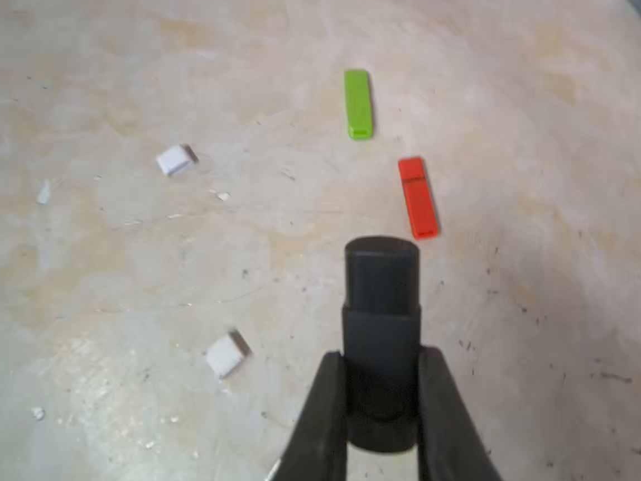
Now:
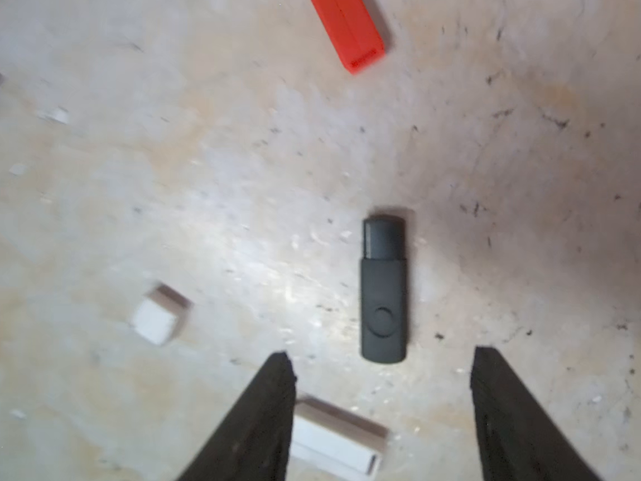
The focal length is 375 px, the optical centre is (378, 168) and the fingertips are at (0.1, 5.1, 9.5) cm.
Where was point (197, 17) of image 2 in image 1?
[336, 179]
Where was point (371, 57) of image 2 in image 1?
[428, 235]
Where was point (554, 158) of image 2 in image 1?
[518, 328]
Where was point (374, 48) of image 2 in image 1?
[431, 231]
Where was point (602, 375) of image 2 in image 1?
out of view
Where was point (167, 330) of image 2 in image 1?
[231, 366]
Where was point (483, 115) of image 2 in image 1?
[482, 289]
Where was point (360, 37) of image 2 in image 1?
[425, 223]
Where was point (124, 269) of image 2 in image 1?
[213, 310]
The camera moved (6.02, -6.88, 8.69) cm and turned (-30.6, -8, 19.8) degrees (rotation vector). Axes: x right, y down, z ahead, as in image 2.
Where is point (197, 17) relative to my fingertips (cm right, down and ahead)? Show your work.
Same point in image 1: (336, 179)
Lens distortion: small
With the camera's turn undone = (336, 179) rotated by (30.6, 8, -19.8) degrees = (356, -28)
Shift in x = 356 − 197 = 159 px
Pixels from centre = 356 − 378 = -22 px
Depth = (focal length × move right − pixels from centre × move ahead) ÷ shift = (375 × 6.02 − (-22) × 8.69) ÷ 159 = (2257.5 − (-191.18)) ÷ 159 = 2448.68 ÷ 159 = 15.4 cm
Right of the camera ≈ -7.4 cm
Down from the camera ≈ -5.8 cm
Offset = (right, down, depth) − fingertips = (-7.4, -5.8, 15.4) − (0.1, 5.1, 9.5) = (-7.5, -10.9, 5.9) cm
Between the fingers? no
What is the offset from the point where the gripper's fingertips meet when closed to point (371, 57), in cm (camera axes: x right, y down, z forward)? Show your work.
Same point in image 1: (428, 235)
Lens distortion: small
With the camera's turn undone = (428, 235) rotated by (30.6, 8, -19.8) degrees = (473, -3)
Shift in x = 473 − 371 = 102 px
Pixels from centre = 473 − 378 = 95 px
Depth = (focal length × move right − pixels from centre × move ahead) ÷ shift = (375 × 6.02 − 95 × 8.69) ÷ 102 = (2257.5 − 825.55) ÷ 102 = 1431.95 ÷ 102 = 14.0 cm
Right of the camera ≈ -0.2 cm
Down from the camera ≈ -3.9 cm
Offset = (right, down, depth) − fingertips = (-0.2, -3.9, 14.0) − (0.1, 5.1, 9.5) = (-0.3, -9.0, 4.5) cm
Between the fingers? no
